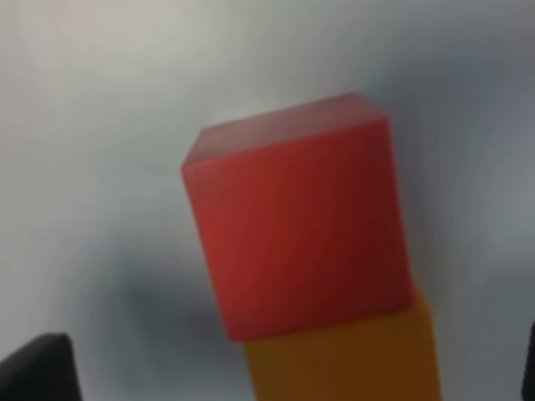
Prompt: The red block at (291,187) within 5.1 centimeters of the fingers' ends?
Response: yes

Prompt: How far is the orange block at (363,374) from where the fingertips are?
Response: The gap is 0.6 inches.

